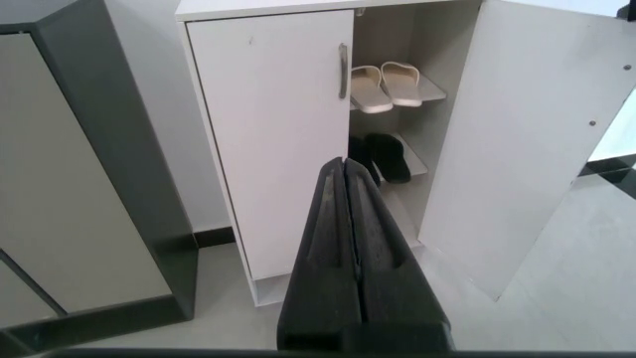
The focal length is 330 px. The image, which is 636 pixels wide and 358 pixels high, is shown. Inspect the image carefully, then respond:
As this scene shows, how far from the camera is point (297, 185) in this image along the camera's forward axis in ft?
2.128

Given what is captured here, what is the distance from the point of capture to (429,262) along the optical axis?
96.6cm

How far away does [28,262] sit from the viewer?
615 millimetres

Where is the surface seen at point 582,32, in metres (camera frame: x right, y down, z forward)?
(0.352, -0.202, 0.422)

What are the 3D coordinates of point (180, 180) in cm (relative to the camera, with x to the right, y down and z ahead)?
(-38.0, -1.1, 89.1)

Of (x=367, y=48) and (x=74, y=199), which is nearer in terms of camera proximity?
(x=74, y=199)

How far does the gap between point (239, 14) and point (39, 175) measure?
41.4cm

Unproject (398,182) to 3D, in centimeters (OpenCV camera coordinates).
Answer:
(18.9, -0.4, 74.8)

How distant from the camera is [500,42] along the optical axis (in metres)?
0.518

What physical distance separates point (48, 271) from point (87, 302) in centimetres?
12.4

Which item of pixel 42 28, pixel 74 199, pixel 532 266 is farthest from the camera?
pixel 532 266

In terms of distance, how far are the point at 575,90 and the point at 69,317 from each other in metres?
1.098

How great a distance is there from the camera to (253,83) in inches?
19.72

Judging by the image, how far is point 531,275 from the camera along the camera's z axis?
0.948 m

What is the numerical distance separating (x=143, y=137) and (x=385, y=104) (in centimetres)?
52.9

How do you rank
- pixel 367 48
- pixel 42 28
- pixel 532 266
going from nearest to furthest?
pixel 42 28
pixel 367 48
pixel 532 266

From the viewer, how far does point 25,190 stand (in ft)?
1.725

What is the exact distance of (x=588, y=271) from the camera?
961mm

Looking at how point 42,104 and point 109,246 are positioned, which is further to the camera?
point 109,246

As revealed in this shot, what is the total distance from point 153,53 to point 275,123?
35.4cm

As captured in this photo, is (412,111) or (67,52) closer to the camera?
(67,52)

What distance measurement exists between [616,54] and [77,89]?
29.03 inches

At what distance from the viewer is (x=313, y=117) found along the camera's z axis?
22.13 inches
